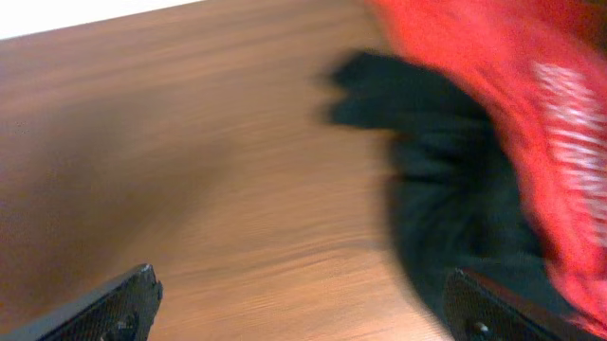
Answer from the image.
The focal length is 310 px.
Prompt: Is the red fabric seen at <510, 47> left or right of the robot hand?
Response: That's right.

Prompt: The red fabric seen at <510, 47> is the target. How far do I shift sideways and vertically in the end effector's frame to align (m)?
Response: The gripper should go 0.270 m right and 0.052 m up.

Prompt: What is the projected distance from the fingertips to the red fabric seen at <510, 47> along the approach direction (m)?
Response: About 0.356 m.

